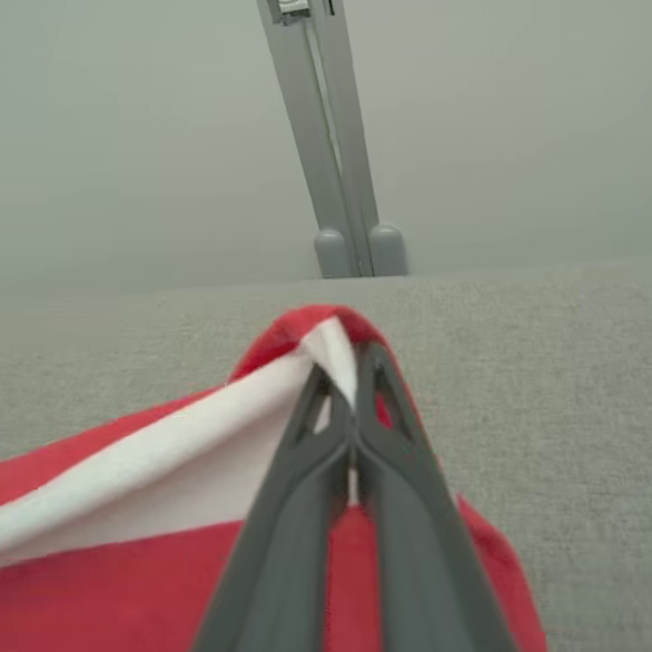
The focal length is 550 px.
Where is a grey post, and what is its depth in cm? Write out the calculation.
Position in the image: (316, 121)
Opposite edges: (285, 106), (357, 88)
Size in the image = √((357 - 285)² + (106 - 88)²) = 74 px
Actual size ≈ 7.6 cm
Depth = focal length × actual size / size in the image = 550 × 7.6 / 74 = 56.5 cm
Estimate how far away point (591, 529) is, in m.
0.204
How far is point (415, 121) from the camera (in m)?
0.555
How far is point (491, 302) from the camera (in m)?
0.326
